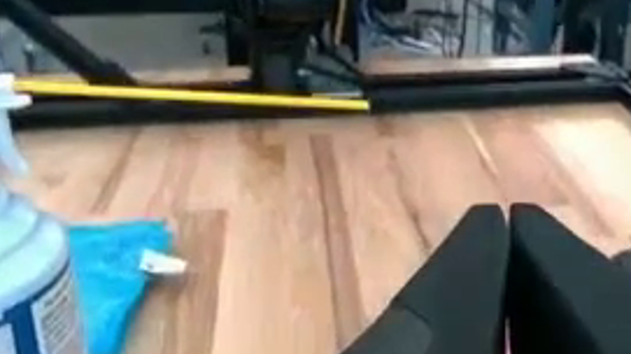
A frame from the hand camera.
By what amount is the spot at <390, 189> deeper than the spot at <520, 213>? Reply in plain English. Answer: By about 514 mm.
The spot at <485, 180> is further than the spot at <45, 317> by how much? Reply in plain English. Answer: Just about 389 mm.
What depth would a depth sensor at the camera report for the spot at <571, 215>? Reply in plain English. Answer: 557 mm.
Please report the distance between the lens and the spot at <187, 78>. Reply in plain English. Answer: It's about 845 mm away.
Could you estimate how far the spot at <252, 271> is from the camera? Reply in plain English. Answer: 512 mm.
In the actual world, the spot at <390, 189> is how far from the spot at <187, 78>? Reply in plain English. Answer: Approximately 328 mm.
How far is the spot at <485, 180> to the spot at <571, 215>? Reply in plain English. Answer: ~83 mm
